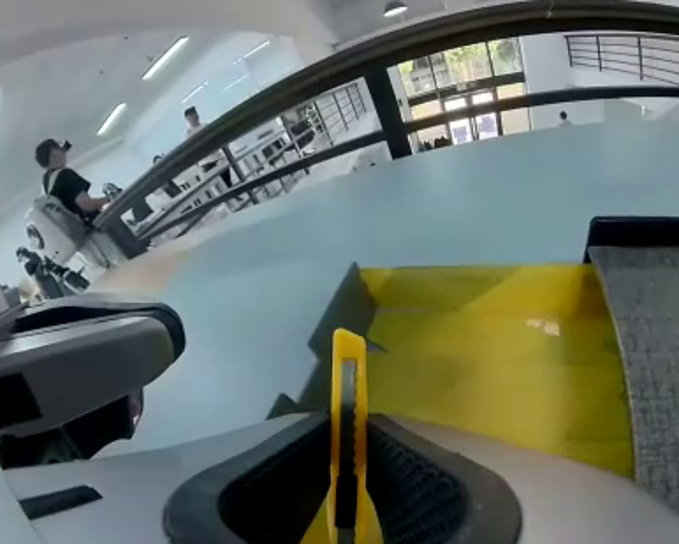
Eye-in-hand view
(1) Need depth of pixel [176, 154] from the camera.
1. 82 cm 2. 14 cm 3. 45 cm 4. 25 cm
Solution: 1
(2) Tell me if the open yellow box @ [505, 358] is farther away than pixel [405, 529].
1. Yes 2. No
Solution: 1
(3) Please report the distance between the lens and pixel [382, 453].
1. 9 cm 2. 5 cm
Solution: 1
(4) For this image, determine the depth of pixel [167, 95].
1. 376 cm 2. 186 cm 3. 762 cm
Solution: 1
